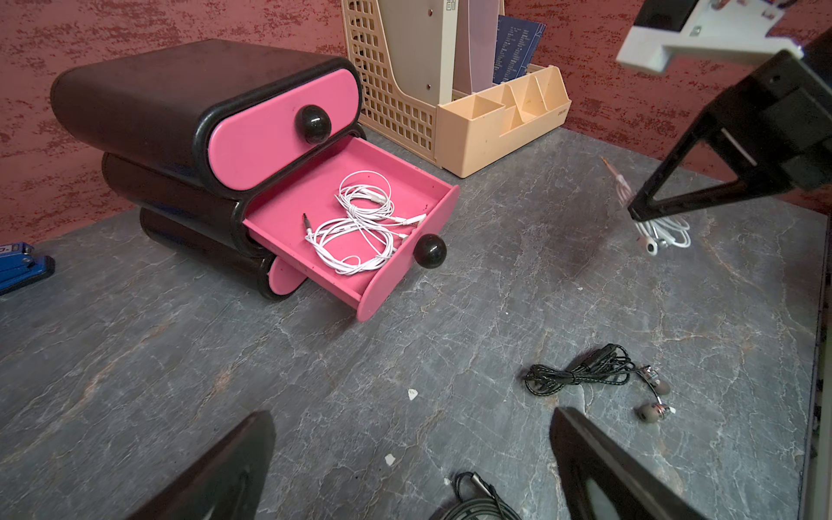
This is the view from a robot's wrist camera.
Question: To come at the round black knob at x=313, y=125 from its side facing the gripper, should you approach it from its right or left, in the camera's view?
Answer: right

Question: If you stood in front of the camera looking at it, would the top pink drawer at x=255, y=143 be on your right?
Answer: yes

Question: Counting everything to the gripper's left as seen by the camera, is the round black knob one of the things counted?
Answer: yes

